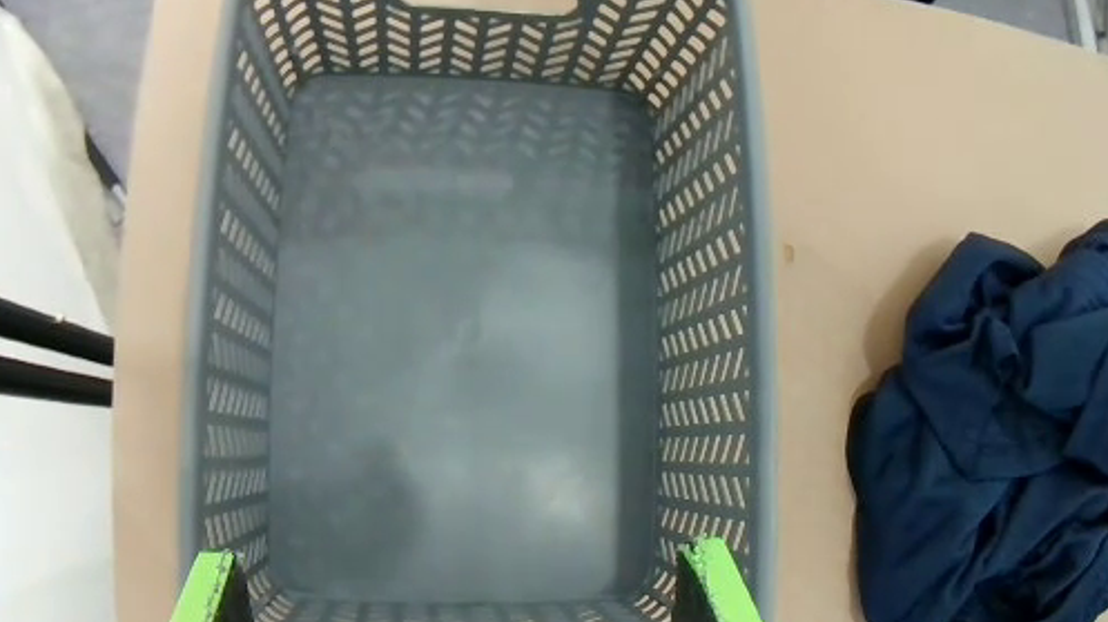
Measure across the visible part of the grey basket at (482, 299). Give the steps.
Physical size ≈ 22.4 cm
Opposite edges: (190, 314), (770, 314)
Size in pixels = 770 - 190 = 580 px
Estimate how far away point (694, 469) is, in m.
0.37
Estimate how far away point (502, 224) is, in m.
0.43
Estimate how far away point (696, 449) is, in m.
0.37
